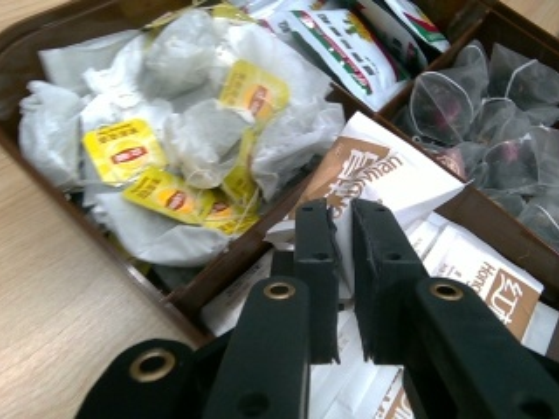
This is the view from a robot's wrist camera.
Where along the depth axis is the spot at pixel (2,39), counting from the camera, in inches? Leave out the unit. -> 6.1
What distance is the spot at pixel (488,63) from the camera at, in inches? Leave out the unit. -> 8.9
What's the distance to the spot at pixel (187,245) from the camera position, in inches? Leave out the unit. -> 5.3
